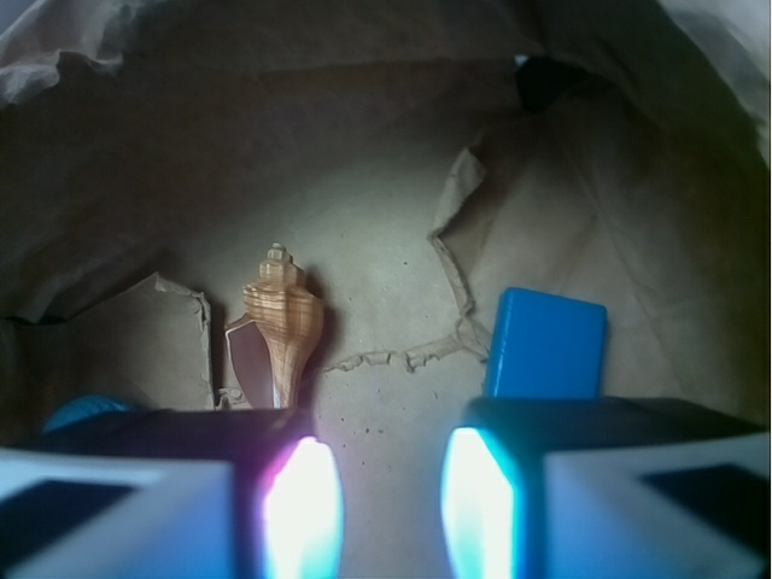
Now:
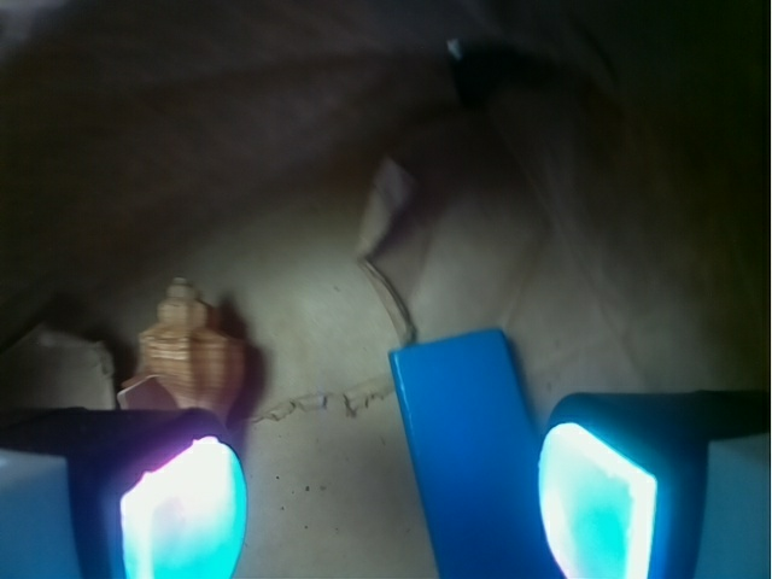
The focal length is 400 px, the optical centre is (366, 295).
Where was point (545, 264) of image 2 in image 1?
[591, 253]
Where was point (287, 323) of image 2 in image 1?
[361, 290]
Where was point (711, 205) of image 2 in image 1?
[743, 212]
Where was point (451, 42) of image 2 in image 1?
[519, 57]
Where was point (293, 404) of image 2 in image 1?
[361, 358]
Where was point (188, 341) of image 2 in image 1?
[284, 294]
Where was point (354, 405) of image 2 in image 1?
[413, 363]
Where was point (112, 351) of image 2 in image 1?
[209, 302]
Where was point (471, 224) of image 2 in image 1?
[527, 215]
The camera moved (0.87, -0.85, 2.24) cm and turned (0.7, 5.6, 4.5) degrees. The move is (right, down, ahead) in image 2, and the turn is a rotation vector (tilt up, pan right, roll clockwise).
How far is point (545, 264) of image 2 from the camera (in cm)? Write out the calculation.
In image 1: (591, 253)
Lens distortion: small
Corrected for the turn = (591, 253) rotated by (-0.7, -5.6, -4.5) degrees = (538, 245)
Disparity in y = 245 - 264 = -19 px
Pixels from centre = 245 - 295 = -50 px
Depth = (focal length * move down - pixels from centre * move ahead) / disparity = (400 * (-0.85) - (-50) * 2.24) / (-19) = (-340 - (-112)) / (-19) = -228 / (-19) = 12.0 cm
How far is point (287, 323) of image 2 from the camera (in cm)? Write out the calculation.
In image 1: (361, 290)
Lens distortion: small
Corrected for the turn = (361, 290) rotated by (-0.7, -5.6, -4.5) degrees = (322, 297)
Disparity in x = 322 - 287 = 35 px
Pixels from centre = 322 - 366 = -44 px
Depth = (focal length * move right - pixels from centre * move ahead) / disparity = (400 * 0.87 - (-44) * 2.24) / 35 = (348 - (-98.56)) / 35 = 446.56 / 35 = 12.8 cm
